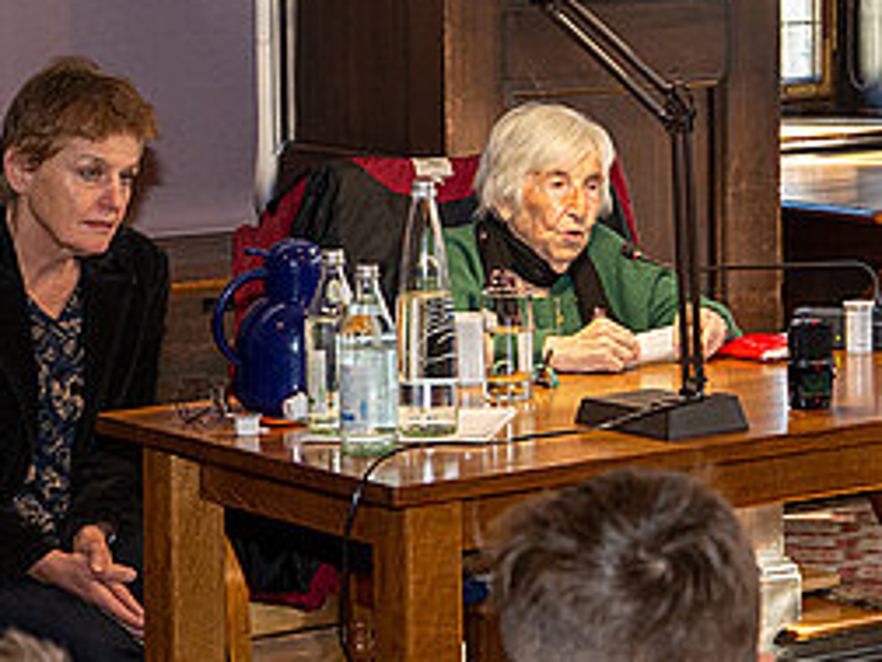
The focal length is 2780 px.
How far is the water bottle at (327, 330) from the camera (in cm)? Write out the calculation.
Edge pixels: (334, 249), (315, 431)
Real size ≈ 24.3 cm
Apparent size = √((334 - 315)² + (431 - 249)²) = 183 px
Depth = focal length × real size / apparent size = 2780 × 24.3 / 183 = 369.1 cm
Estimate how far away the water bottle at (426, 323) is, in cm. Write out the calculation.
Edge pixels: (418, 176), (430, 437)
Real size ≈ 35.2 cm
Apparent size = √((430 - 418)² + (437 - 176)²) = 261 px
Depth = focal length × real size / apparent size = 2780 × 35.2 / 261 = 374.9 cm
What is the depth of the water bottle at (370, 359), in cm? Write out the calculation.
Edge pixels: (362, 264), (369, 453)
Real size ≈ 24.2 cm
Apparent size = √((369 - 362)² + (453 - 264)²) = 189 px
Depth = focal length × real size / apparent size = 2780 × 24.2 / 189 = 356.0 cm
